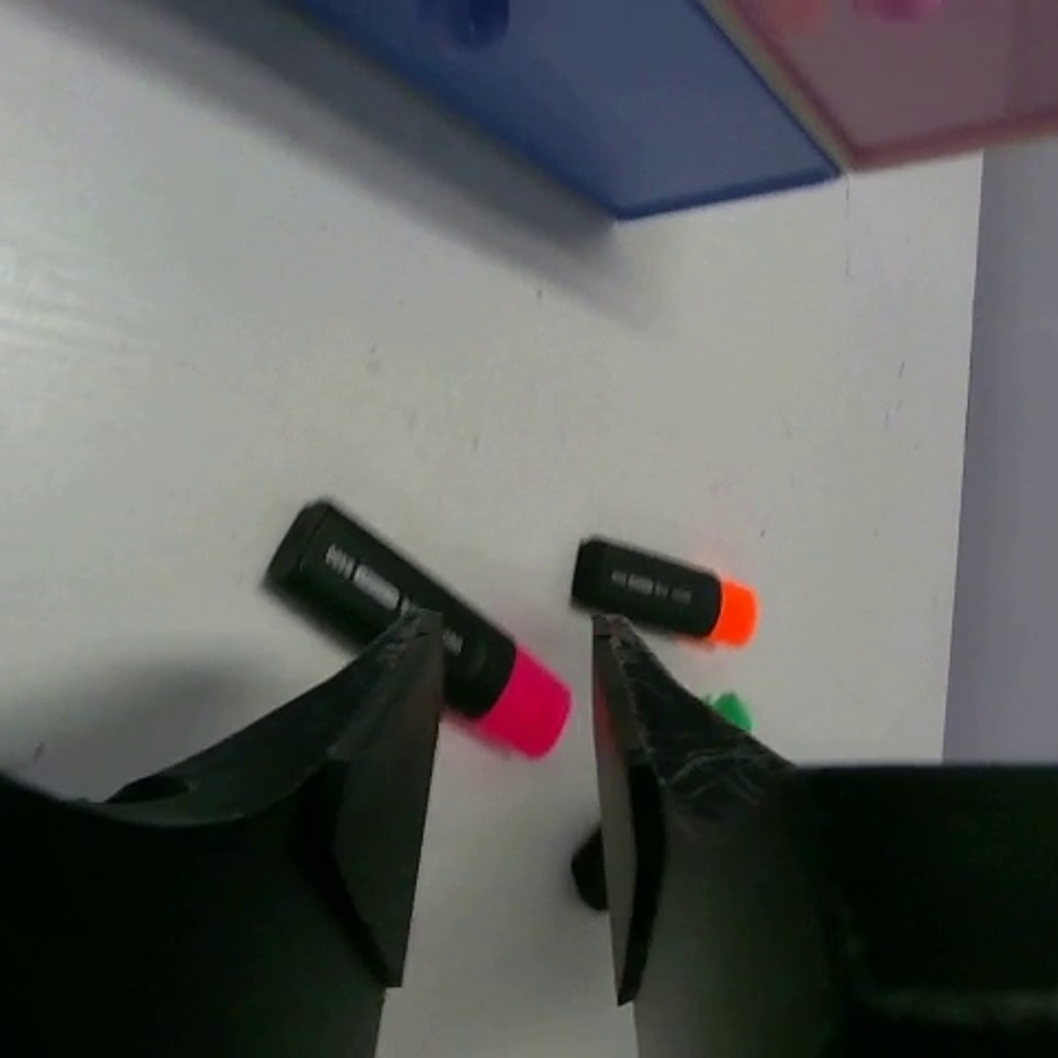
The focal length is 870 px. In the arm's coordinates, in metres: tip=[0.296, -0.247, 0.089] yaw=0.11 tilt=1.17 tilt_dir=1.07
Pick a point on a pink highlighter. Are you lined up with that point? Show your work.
Pink highlighter: at (364, 578)
Going straight down, the gripper lands at: (253, 606)
Gap right in the image ~ 0.021 m
Gap up in the image ~ 0.006 m
Image right, in the arm's axes = (cos(yaw), sin(yaw)) = (cos(0.11), sin(0.11)) = (0.994, 0.110)
Image up, in the arm's axes = (-sin(yaw), cos(yaw)) = (-0.110, 0.994)
Move = gap right * image right + gap up * image up = 0.021 * (0.994, 0.110) + 0.006 * (-0.110, 0.994) = (0.020, 0.008) m
New position = tip + move = (0.296, -0.247) + (0.020, 0.008) = (0.316, -0.239) m
Distance to move = sqrt(0.020**2 + 0.008**2) = 0.022 m
Lined up (within 0.02 m)? 0.022 >= 0.02, so no
